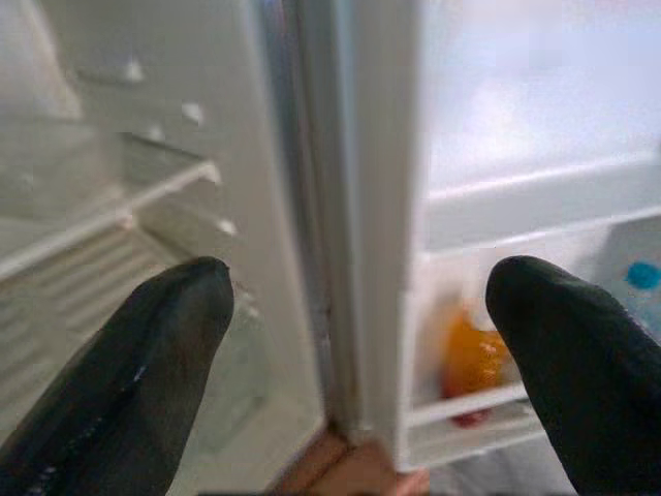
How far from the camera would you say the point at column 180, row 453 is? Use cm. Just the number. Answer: 7.6
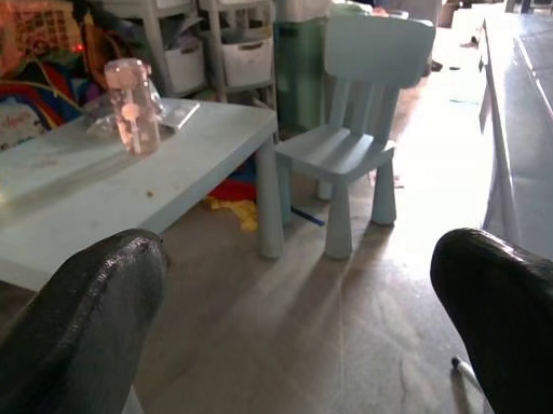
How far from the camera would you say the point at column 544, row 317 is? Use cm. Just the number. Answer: 6.8
